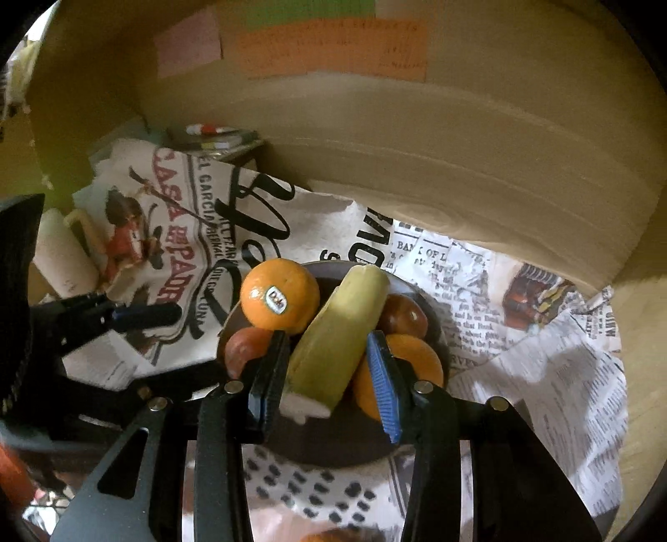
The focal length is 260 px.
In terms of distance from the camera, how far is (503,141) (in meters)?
0.176

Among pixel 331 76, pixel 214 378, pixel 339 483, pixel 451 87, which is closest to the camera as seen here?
pixel 214 378

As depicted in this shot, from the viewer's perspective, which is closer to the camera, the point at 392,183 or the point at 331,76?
the point at 331,76

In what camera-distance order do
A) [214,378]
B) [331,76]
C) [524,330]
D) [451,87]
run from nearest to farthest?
[214,378]
[451,87]
[331,76]
[524,330]

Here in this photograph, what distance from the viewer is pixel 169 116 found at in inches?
11.99

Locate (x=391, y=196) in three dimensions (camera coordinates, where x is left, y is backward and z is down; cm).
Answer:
(-7.4, -27.9, -9.2)

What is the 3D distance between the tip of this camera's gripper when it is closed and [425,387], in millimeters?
63

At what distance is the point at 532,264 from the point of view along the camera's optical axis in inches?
9.56

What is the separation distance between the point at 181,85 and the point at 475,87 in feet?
1.245

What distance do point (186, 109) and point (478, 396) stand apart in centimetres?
51.1

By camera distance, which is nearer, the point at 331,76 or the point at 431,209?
the point at 331,76

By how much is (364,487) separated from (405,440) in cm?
12.9

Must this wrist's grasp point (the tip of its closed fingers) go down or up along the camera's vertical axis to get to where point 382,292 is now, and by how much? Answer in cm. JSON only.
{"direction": "up", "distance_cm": 2.5}

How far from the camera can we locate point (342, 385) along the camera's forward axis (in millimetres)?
144

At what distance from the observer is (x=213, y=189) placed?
0.228m

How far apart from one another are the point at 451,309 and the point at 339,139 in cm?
22.4

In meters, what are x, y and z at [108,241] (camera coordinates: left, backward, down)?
(0.341, -0.293, -0.055)

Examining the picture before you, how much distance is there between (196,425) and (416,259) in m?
0.282

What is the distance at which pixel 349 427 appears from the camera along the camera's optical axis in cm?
16.9

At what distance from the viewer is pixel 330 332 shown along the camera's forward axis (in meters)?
0.157

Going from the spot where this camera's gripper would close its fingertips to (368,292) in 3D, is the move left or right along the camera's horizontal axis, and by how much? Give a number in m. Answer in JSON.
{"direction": "right", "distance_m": 0.028}

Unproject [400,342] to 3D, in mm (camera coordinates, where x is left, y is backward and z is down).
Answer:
(-48, -158, 43)

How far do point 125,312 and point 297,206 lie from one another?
192mm

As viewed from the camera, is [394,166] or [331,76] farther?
[394,166]

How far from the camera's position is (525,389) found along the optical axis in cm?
17.7

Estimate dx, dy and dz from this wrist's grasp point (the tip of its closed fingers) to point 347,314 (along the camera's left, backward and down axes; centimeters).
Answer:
(-1.2, -3.5, -1.2)

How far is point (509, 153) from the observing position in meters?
0.180
